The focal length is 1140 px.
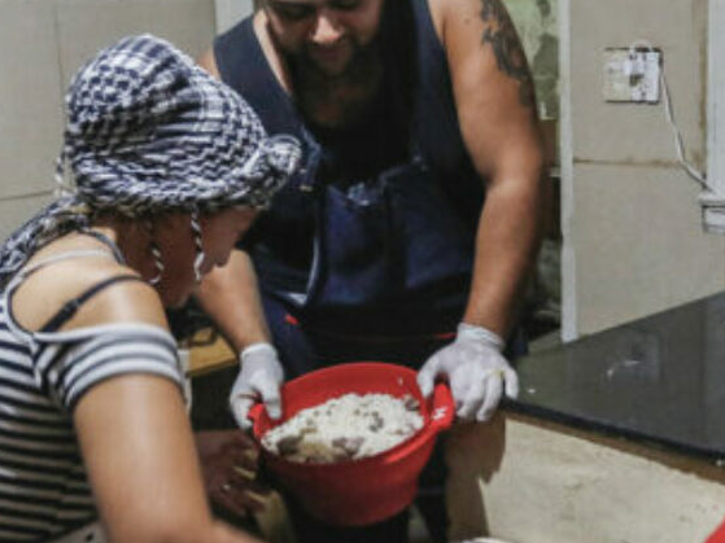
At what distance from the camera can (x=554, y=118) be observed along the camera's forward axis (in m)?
4.54

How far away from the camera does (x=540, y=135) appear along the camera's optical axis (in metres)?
2.01

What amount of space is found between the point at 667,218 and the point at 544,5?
1.92 meters

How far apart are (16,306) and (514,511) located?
65 centimetres

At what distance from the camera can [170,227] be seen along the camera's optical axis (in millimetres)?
1214

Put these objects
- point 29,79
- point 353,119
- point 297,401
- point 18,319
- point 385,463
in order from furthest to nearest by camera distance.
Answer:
point 29,79 → point 353,119 → point 297,401 → point 385,463 → point 18,319

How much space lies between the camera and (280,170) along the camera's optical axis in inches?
49.2

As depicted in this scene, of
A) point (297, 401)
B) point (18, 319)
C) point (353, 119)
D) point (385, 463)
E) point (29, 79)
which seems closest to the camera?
point (18, 319)

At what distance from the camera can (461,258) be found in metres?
2.02

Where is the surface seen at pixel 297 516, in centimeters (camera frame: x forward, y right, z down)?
(166, -9, 36)

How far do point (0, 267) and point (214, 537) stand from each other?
393 millimetres

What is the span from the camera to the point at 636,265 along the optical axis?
300 cm

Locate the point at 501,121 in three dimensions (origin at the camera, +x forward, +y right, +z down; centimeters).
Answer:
(192, 23, -25)

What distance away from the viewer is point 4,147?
2783 millimetres

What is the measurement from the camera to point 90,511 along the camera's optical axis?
1.23m

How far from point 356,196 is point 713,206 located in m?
1.19

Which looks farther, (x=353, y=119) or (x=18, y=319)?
(x=353, y=119)

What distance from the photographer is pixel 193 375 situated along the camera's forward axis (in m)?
2.32

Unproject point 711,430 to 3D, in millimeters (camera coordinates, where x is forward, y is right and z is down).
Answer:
(1208, 371, 170)

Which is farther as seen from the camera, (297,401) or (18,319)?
(297,401)

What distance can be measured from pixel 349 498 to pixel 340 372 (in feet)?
0.93

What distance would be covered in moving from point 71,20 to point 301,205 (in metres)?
1.18

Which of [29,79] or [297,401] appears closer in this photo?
[297,401]
